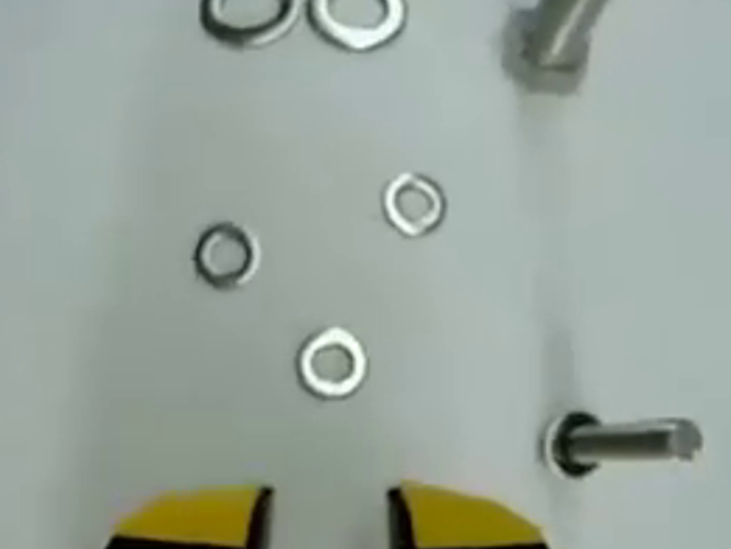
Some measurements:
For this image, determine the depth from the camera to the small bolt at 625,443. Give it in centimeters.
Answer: 12.4 centimeters
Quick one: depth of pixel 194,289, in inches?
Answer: 6.5 inches
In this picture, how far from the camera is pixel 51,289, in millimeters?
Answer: 160 millimeters
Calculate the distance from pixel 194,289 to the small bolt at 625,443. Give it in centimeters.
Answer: 12.1 centimeters
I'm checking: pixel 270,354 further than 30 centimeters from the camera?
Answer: Nope
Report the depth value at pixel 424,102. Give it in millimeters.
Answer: 187 millimeters
